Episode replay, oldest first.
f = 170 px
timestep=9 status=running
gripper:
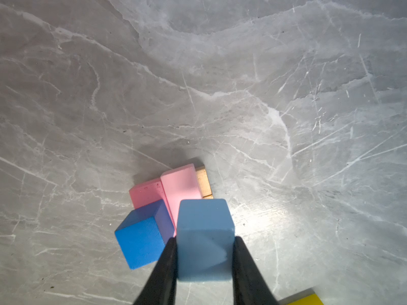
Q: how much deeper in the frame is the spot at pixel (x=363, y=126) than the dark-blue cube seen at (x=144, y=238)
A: 0.054 metres.
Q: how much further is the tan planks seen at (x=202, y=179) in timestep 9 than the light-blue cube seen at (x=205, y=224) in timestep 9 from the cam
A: By about 0.073 metres.
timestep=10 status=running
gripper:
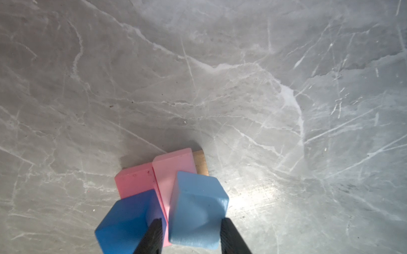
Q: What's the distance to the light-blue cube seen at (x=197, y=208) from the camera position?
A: Around 0.090 metres.
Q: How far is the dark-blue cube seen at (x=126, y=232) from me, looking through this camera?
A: Estimated at 0.088 metres.
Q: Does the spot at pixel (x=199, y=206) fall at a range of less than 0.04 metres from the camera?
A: No
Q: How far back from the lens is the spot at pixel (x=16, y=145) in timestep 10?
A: I'd say 0.134 metres.
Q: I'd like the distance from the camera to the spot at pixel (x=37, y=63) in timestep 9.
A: I'd say 0.161 metres.
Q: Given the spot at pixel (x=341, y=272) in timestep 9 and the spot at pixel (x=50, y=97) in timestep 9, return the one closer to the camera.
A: The spot at pixel (x=50, y=97) in timestep 9, I think.
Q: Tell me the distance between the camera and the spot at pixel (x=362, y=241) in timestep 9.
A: 0.191 metres.
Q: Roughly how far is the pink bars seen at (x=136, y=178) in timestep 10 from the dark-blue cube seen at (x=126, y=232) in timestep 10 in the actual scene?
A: Just about 0.035 metres.
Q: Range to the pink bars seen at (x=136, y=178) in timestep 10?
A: 0.116 metres, roughly.
